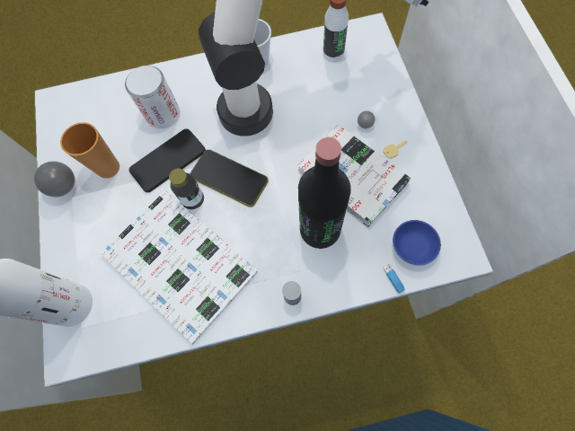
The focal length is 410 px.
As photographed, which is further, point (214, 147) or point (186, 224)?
point (214, 147)

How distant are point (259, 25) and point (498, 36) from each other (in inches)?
17.79

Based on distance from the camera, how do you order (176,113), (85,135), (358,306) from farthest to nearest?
(176,113), (85,135), (358,306)

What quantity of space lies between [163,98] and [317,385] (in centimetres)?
111.1

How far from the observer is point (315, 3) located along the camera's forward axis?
2.057m

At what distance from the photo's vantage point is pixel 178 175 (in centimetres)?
70.4

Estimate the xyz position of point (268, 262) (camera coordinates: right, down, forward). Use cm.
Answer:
(-3.5, 8.6, 74.7)

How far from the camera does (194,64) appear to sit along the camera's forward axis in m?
0.909

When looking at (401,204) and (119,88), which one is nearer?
(401,204)

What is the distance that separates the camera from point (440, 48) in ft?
2.838

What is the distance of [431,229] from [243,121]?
1.344ft

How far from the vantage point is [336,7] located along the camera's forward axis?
2.524ft

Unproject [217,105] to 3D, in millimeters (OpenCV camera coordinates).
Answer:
(-140, -221, 828)

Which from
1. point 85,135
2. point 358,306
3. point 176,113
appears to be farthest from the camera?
point 176,113

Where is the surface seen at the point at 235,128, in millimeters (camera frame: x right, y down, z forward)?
(-102, -171, 814)

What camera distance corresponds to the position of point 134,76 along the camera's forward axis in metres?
0.768

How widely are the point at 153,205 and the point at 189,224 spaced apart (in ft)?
0.273

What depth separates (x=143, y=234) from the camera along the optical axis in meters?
0.764

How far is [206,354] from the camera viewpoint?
4.924 ft

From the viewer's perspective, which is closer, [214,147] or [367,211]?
[367,211]

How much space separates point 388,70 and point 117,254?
2.179 feet

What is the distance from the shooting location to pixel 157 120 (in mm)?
825

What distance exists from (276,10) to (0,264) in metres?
1.886
